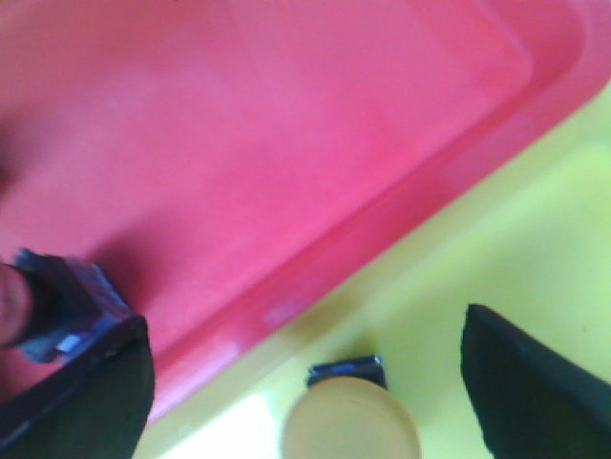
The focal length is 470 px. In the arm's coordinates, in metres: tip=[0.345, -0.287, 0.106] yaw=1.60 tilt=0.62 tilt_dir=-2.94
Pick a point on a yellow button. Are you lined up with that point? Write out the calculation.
Yellow button: pixel (350, 419)
Spot straight below the gripper: (339, 344)
Error right in the image ≈ 0.007 m
Error up in the image ≈ -0.019 m
Image right, in the arm's axes = (cos(yaw), sin(yaw)) = (cos(1.60), sin(1.60)) = (-0.029, 1.000)
Image up, in the arm's axes = (-sin(yaw), cos(yaw)) = (-1.000, -0.029)
Move = error right × image right + error up × image up = 0.007 × (-0.029, 1.000) + (-0.019) × (-1.000, -0.029) = (0.019, 0.008) m
Target = tip + move = (0.345, -0.287) + (0.019, 0.008) = (0.364, -0.279) m
Distance to move = √(0.019² + 0.008²) = 0.021 m
Lined up (within 0.02 m)? 0.021 ≥ 0.02, so no
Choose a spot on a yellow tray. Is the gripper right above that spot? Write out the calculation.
Yellow tray: pixel (535, 240)
Spot straight below the gripper: (339, 344)
Error right in the image ≈ 0.084 m
Error up in the image ≈ 0.041 m
Image right, in the arm's axes = (cos(yaw), sin(yaw)) = (cos(1.60), sin(1.60)) = (-0.029, 1.000)
Image up, in the arm's axes = (-sin(yaw), cos(yaw)) = (-1.000, -0.029)
Move = error right × image right + error up × image up = 0.084 × (-0.029, 1.000) + 0.041 × (-1.000, -0.029) = (-0.043, 0.083) m
Target = tip + move = (0.345, -0.287) + (-0.043, 0.083) = (0.302, -0.204) m
Distance to move = √((-0.043)² + 0.083²) = 0.093 m
Lined up (within 0.02 m)? 0.093 ≥ 0.02, so no
